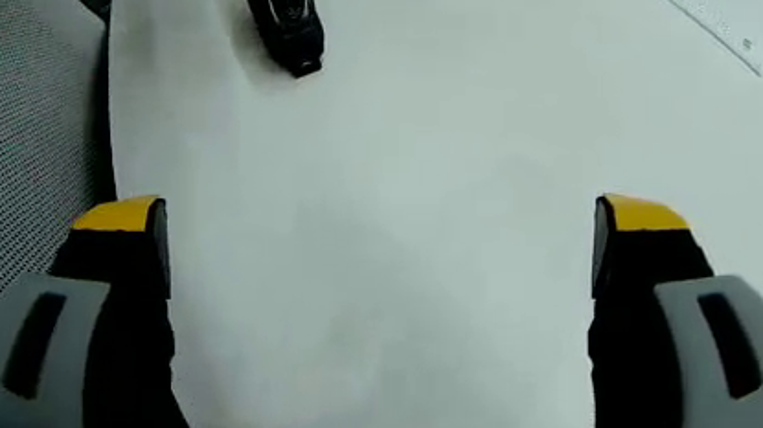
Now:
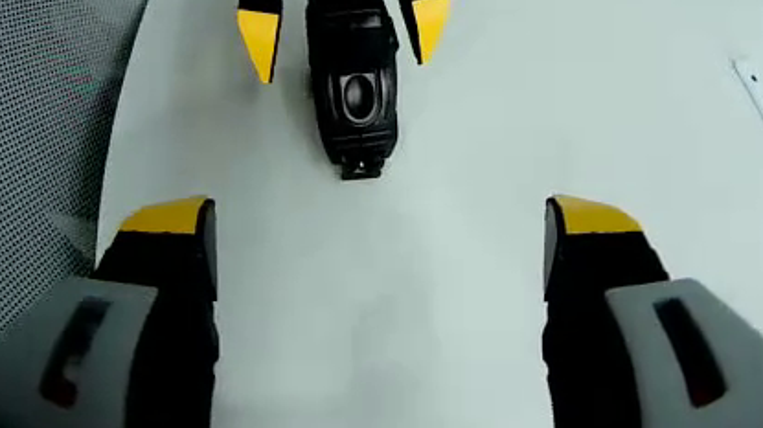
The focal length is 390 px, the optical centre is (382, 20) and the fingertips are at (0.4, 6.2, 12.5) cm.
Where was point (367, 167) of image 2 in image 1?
[311, 62]
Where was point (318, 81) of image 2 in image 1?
[258, 4]
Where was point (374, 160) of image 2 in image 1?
[314, 55]
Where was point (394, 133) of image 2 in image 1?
[321, 32]
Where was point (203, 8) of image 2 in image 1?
[156, 11]
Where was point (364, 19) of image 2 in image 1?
out of view
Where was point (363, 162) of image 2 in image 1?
[304, 58]
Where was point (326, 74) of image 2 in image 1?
out of view
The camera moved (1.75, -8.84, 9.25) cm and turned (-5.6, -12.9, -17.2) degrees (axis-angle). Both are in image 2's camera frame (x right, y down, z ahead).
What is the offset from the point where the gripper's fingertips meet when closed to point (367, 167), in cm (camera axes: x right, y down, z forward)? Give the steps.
Match in image 1: (311, 62)
Lens distortion: small
With the camera's turn undone = (311, 62) rotated by (5.6, 12.9, 17.2) degrees = (395, 14)
Parallax in y = 14 - 167 = -153 px
Pixels from centre = 14 - 20 = -6 px
Depth = (focal length * move down - pixels from centre * move ahead) / parallax = (390 * (-8.84) - (-6) * 9.25) / (-153) = (-3447.6 - (-55.5)) / (-153) = -3392.1 / (-153) = 22.2 cm
Right of the camera: about -0.9 cm
Down from the camera: about 8.8 cm
From the fingertips = (right, down, depth) - fingertips = (-0.9, 8.8, 22.2) - (0.4, 6.2, 12.5) = (-1.3, 2.6, 9.7) cm
Is that point where the fingertips would close? no
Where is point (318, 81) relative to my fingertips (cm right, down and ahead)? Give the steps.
Match in image 1: (258, 4)
Lens distortion: small
With the camera's turn undone = (258, 4) rotated by (5.6, 12.9, 17.2) degrees = (363, -55)
Parallax in y = -55 - 81 = -136 px
Pixels from centre = -55 - 20 = -75 px
Depth = (focal length * move down - pixels from centre * move ahead) / parallax = (390 * (-8.84) - (-75) * 9.25) / (-136) = (-3447.6 - (-693.75)) / (-136) = -2753.85 / (-136) = 20.2 cm
Right of the camera = (x - centre x) * depth / focal length = (318 - 382) * 20.2 / 390 = -3.3 cm
Down from the camera = (y - centre y) * depth / focal length = (81 - 20) * 20.2 / 390 = 3.2 cm
From the fingertips = (right, down, depth) - fingertips = (-3.3, 3.2, 20.2) - (0.4, 6.2, 12.5) = (-3.7, -3.0, 7.7) cm
Is that point where the fingertips would close? no
